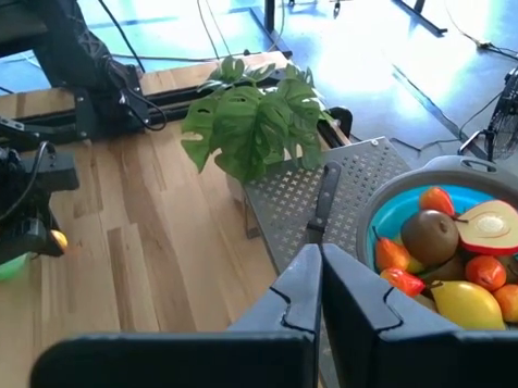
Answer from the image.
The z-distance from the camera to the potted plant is 39.8 centimetres.
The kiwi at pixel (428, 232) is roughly 4.9 centimetres across.
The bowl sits 34.8 centimetres from the camera.
